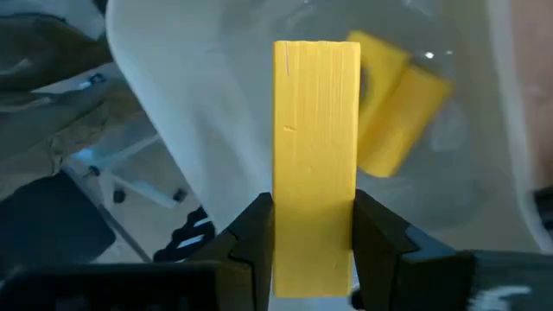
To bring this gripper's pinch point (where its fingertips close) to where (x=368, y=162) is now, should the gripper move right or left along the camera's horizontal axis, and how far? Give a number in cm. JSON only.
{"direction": "right", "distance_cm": 3.7}

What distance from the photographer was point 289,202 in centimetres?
9.4

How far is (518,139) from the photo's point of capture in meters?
0.168

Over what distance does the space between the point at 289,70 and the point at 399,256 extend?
0.061m

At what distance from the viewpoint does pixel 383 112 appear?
0.489 ft

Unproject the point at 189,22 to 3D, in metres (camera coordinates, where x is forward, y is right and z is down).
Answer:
(0.183, -0.061, -0.088)

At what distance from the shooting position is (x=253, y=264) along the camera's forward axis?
6.5 cm

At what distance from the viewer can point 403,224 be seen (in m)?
0.077

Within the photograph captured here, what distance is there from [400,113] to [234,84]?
11.0 cm

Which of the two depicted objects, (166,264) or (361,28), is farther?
(361,28)

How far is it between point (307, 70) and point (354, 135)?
2.6 centimetres

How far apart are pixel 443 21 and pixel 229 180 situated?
18.1 centimetres

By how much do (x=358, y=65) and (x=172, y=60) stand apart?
0.505 ft

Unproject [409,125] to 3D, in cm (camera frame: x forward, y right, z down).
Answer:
(14.5, 6.6, -1.6)

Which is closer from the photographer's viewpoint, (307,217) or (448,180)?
(307,217)

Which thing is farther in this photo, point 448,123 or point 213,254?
point 448,123

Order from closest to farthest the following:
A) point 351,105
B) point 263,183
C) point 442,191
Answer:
point 351,105 → point 442,191 → point 263,183

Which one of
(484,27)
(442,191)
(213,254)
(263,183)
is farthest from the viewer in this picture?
(263,183)

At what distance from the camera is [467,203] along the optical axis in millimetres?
192

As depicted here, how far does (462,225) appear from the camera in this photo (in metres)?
0.199

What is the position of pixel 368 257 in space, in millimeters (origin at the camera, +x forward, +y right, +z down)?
(81, 25, 29)

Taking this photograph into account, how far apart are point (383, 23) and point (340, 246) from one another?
5.02 inches

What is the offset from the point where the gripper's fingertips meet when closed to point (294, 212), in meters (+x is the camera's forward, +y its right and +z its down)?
(-0.015, -0.006, 0.000)

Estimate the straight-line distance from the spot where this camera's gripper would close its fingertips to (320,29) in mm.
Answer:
112

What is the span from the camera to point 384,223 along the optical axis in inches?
3.05

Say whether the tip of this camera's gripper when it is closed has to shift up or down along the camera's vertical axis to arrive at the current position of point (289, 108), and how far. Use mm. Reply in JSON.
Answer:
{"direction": "up", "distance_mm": 34}

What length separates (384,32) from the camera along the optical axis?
0.520ft
